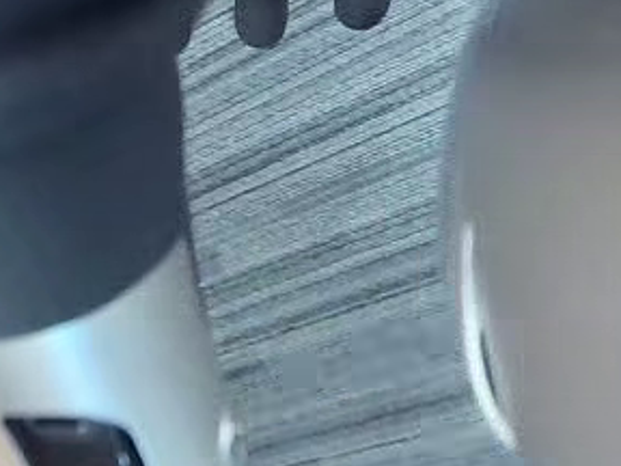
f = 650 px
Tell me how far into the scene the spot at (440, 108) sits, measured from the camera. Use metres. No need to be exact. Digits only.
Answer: 0.60
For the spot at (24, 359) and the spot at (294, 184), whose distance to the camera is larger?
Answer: spot at (294, 184)
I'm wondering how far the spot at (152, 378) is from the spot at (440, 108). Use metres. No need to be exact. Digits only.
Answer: 0.52
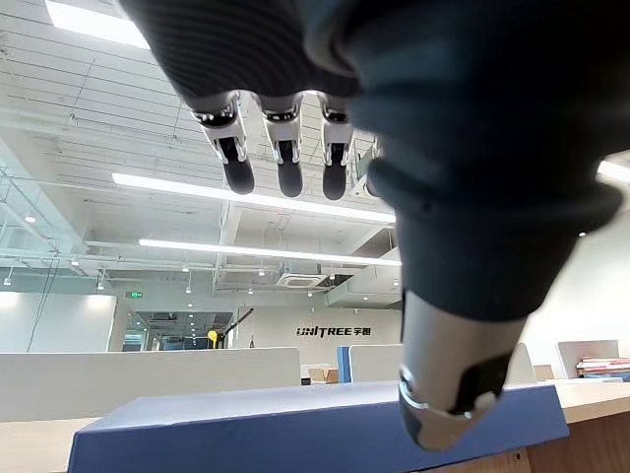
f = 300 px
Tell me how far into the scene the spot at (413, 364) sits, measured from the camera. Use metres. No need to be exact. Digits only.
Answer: 0.06
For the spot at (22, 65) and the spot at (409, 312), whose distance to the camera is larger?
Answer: spot at (22, 65)
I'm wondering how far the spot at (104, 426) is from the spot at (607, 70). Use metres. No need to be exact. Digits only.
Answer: 0.14
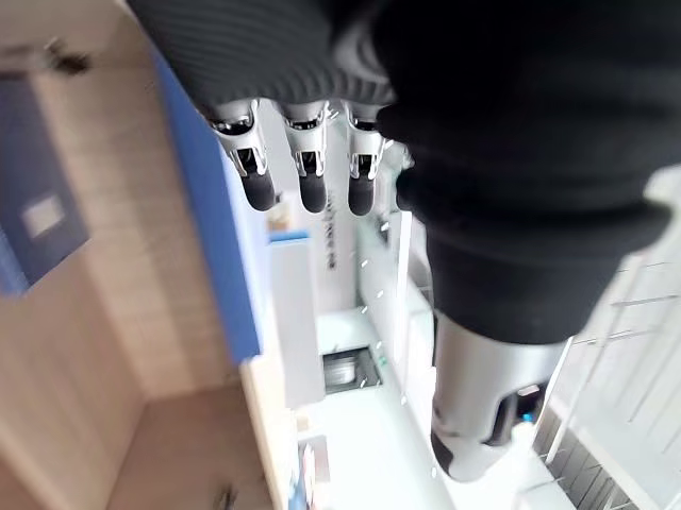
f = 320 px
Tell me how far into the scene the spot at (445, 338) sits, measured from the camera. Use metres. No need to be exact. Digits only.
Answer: 0.08
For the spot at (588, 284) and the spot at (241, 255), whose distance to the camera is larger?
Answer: spot at (241, 255)
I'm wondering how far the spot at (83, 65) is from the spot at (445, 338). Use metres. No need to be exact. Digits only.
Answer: 0.43
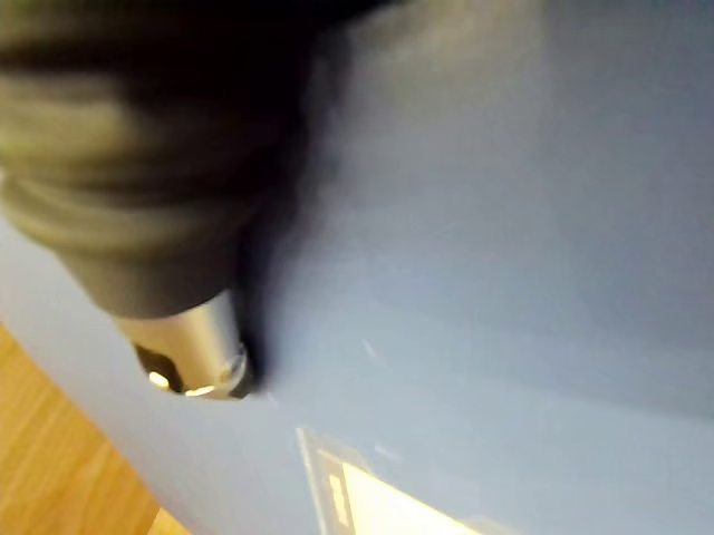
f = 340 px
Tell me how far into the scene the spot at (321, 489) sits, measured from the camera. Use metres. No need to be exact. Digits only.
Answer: 0.12
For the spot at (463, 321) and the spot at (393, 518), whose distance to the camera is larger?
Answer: spot at (393, 518)
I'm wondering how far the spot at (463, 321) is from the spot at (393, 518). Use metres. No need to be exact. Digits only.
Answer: 0.08
